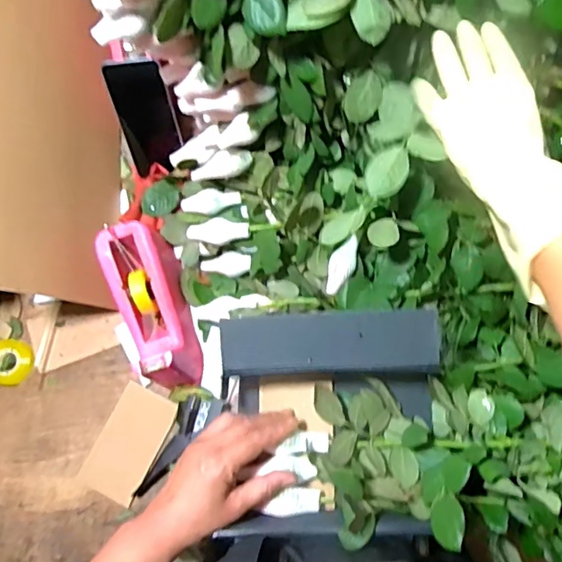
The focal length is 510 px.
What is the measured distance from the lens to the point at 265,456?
53.4cm

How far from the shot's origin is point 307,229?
640 millimetres

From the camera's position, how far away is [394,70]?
585 millimetres

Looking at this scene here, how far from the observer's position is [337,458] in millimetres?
493

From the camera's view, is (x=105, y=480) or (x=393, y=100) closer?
(x=393, y=100)

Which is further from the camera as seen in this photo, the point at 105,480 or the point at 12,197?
the point at 105,480

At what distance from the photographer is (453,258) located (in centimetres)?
58.7

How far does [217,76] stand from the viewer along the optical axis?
580mm

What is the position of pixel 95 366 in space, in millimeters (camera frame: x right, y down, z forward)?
(-247, 116, 728)

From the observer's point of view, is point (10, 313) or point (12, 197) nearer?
point (12, 197)

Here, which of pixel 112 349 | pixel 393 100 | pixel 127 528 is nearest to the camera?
pixel 127 528

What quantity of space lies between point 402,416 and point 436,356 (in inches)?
3.36

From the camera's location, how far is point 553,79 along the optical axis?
1.853 ft

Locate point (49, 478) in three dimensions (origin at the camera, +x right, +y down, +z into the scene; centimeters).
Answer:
(-29.7, 25.8, 70.4)

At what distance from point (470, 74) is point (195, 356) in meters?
0.467

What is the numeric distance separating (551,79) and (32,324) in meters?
0.740

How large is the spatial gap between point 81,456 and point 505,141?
0.634m

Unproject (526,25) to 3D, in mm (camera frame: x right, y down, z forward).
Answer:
(257, -266, 512)

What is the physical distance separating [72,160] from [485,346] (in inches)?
21.80

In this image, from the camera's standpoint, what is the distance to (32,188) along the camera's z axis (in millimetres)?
631

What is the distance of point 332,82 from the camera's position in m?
0.583

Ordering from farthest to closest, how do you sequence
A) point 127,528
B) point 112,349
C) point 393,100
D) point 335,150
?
point 112,349
point 335,150
point 393,100
point 127,528

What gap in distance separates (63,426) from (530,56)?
0.736 m
